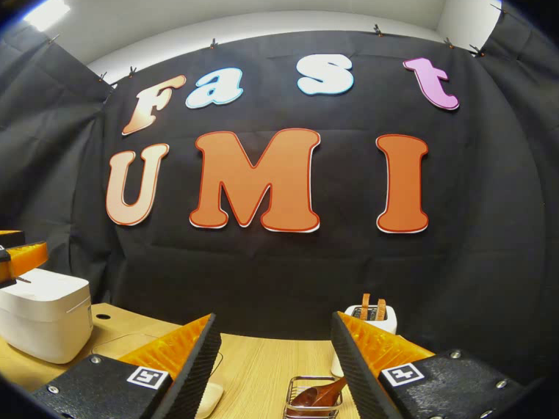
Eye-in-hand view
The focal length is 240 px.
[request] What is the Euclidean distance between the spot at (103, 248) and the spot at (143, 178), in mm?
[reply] 393 millimeters
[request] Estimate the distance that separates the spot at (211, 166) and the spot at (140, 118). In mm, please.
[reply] 438 millimeters
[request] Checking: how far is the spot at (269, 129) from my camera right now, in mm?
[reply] 653 millimeters
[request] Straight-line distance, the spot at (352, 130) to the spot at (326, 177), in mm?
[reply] 182 millimeters
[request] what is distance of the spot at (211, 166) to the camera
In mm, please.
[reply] 654 millimeters
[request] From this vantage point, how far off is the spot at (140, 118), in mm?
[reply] 738 millimeters
